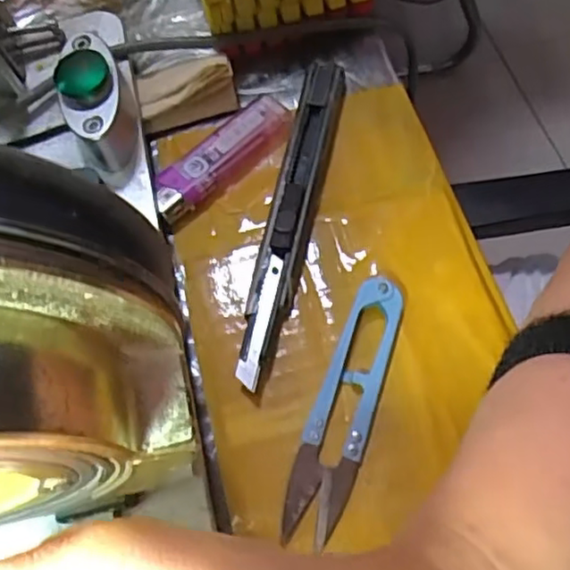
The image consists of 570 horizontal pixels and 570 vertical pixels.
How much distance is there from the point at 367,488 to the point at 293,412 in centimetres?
3.9

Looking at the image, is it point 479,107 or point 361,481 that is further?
point 479,107

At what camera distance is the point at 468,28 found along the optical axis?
1.239m

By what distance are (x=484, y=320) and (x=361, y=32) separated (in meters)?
0.162

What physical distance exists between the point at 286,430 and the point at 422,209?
11.2 cm

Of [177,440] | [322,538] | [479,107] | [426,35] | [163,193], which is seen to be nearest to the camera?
[177,440]

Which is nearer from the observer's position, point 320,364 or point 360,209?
point 320,364

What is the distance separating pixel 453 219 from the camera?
284mm

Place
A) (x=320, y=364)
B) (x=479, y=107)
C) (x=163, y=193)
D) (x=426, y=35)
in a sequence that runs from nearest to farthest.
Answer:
(x=320, y=364) < (x=163, y=193) < (x=426, y=35) < (x=479, y=107)

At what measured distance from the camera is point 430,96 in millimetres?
1351

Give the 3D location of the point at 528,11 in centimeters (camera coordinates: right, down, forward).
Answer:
(51.2, -57.6, 137.3)

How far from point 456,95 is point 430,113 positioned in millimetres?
64

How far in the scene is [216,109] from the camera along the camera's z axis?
0.315 meters

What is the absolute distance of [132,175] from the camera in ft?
0.940

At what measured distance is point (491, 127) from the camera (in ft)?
4.541

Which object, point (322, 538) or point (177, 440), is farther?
point (322, 538)

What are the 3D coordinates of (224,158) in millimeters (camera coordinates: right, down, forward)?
(-28, -58, 297)

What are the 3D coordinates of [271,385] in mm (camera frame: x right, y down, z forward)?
(-6, 40, 259)

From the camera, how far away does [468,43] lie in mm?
1273

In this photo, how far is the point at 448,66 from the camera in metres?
1.306

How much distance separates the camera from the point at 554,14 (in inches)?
53.86

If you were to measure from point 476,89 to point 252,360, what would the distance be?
1.234m

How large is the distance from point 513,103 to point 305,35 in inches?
45.70
